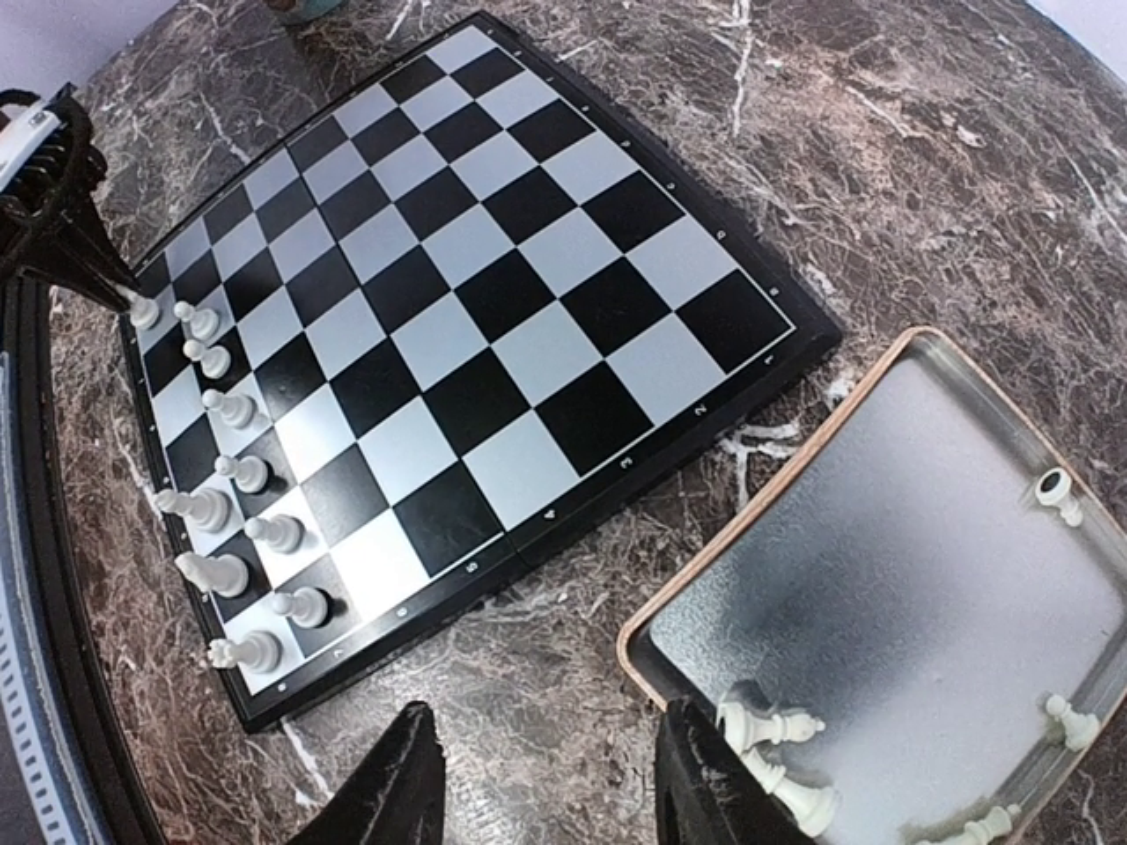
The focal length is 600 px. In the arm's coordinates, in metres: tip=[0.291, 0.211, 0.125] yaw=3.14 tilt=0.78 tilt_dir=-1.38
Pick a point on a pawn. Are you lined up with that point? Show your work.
Pawn: pixel (279, 532)
Spot straight below the gripper: (612, 669)
Error right in the image ≈ -0.125 m
Error up in the image ≈ 0.048 m
Image right, in the arm's axes = (cos(yaw), sin(yaw)) = (cos(3.14), sin(3.14)) = (-1.000, 0.002)
Image up, in the arm's axes = (-sin(yaw), cos(yaw)) = (-0.002, -1.000)
Move = error right × image right + error up × image up = -0.125 × (-1.000, 0.002) + 0.048 × (-0.002, -1.000) = (0.125, -0.048) m
Target = tip + move = (0.291, 0.211) + (0.125, -0.048) = (0.416, 0.163) m
Length of the move = √(0.125² + (-0.048)²) = 0.134 m
Lined up (within 0.02 m)? 0.134 ≥ 0.02, so no
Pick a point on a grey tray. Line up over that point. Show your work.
Grey tray: pixel (898, 594)
Spot straight below the gripper: (612, 669)
Error right in the image ≈ 0.106 m
Error up in the image ≈ 0.019 m
Image right, in the arm's axes = (cos(yaw), sin(yaw)) = (cos(3.14), sin(3.14)) = (-1.000, 0.002)
Image up, in the arm's axes = (-sin(yaw), cos(yaw)) = (-0.002, -1.000)
Move = error right × image right + error up × image up = 0.106 × (-1.000, 0.002) + 0.019 × (-0.002, -1.000) = (-0.106, -0.019) m
Target = tip + move = (0.291, 0.211) + (-0.106, -0.019) = (0.185, 0.192) m
Length of the move = √((-0.106)² + (-0.019)²) = 0.108 m
Lined up before the move (within 0.02 m)? 0.108 ≥ 0.02, so no
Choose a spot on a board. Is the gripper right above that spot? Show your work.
Board: pixel (490, 312)
Spot straight below the gripper: (612, 669)
Error right in the image ≈ -0.041 m
Error up in the image ≈ 0.134 m
Image right, in the arm's axes = (cos(yaw), sin(yaw)) = (cos(3.14), sin(3.14)) = (-1.000, 0.002)
Image up, in the arm's axes = (-sin(yaw), cos(yaw)) = (-0.002, -1.000)
Move = error right × image right + error up × image up = -0.041 × (-1.000, 0.002) + 0.134 × (-0.002, -1.000) = (0.041, -0.134) m
Target = tip + move = (0.291, 0.211) + (0.041, -0.134) = (0.332, 0.077) m
Length of the move = √(0.041² + (-0.134)²) = 0.140 m
Lined up (within 0.02 m)? 0.140 ≥ 0.02, so no
